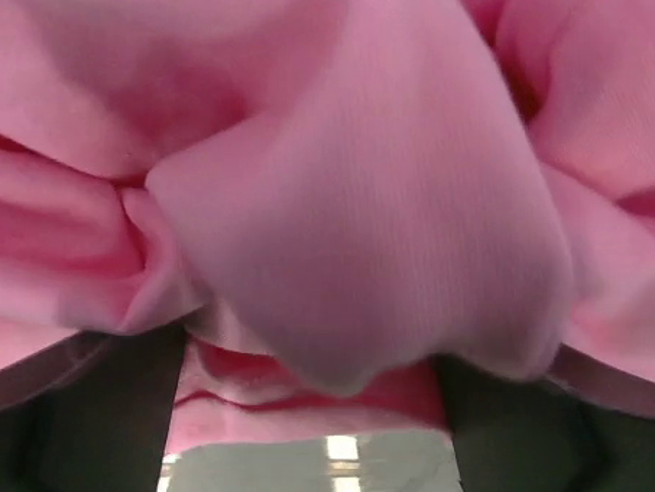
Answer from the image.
direct distance the surface at column 541, row 126–the surface at column 116, row 274 (centimetres) = 8.3
real distance the surface at column 229, row 213 to the surface at column 268, row 245 (centimetres) = 0.8
Euclidean distance the surface at column 81, row 34 to the surface at column 313, row 242 (centimetres) = 4.7
farther of the surface at column 81, row 34 and the surface at column 116, row 274 = surface at column 116, row 274
range to the surface at column 313, row 242 (centimetres) = 8.4
